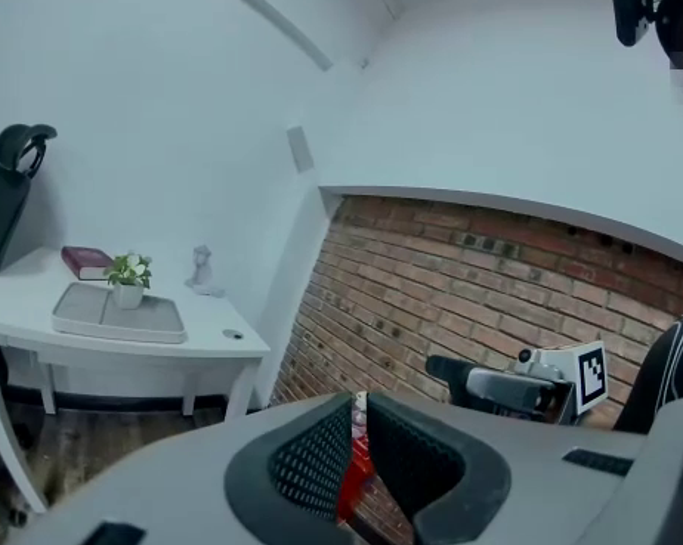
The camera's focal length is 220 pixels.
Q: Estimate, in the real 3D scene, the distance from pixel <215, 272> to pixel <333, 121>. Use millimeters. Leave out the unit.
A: 1020
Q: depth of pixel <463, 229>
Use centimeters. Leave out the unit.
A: 73.0
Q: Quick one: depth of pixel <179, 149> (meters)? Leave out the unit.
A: 0.758
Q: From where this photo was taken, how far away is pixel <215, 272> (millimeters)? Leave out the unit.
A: 998
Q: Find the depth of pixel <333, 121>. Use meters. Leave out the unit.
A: 1.134
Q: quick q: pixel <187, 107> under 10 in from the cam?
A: No
